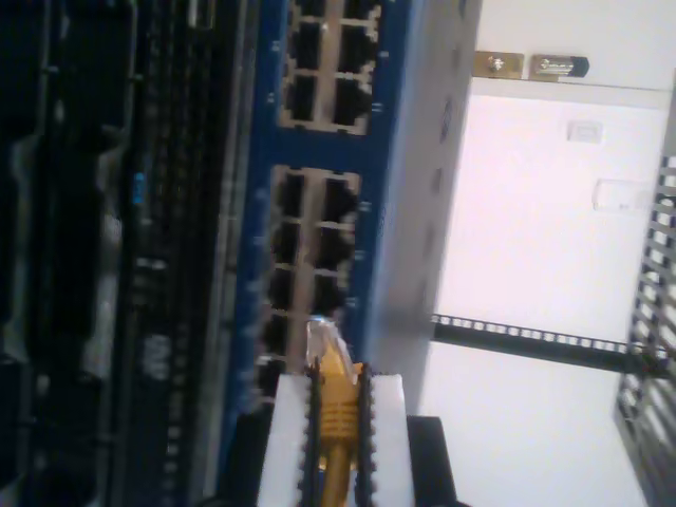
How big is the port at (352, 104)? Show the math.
Actual span ~ 1.2 cm
Opposite edges: (351, 125), (354, 80)
Span in pixels = sqrt((354 - 351)**2 + (125 - 80)**2) = 45 px
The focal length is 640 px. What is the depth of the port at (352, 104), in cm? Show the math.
Depth = focal length * actual span / span in pixels = 640 * 1.2 / 45 = 17.1 cm
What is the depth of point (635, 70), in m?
2.94
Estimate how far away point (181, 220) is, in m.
0.19
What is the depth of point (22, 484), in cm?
20.8
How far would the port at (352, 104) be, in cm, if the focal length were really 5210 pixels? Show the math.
Depth = focal length * actual span / span in pixels = 5210 * 1.2 / 45 = 138.9 cm
